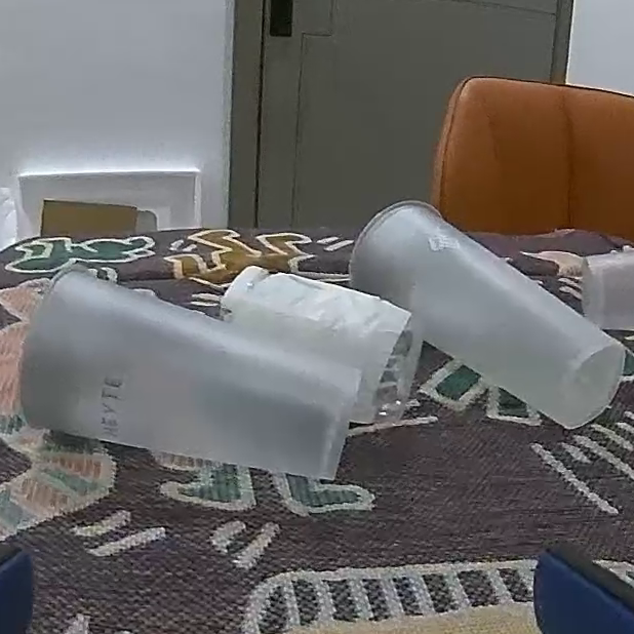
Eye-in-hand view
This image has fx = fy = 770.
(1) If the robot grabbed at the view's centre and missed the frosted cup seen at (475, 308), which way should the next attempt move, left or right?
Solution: right
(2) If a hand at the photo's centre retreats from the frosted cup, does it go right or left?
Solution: left
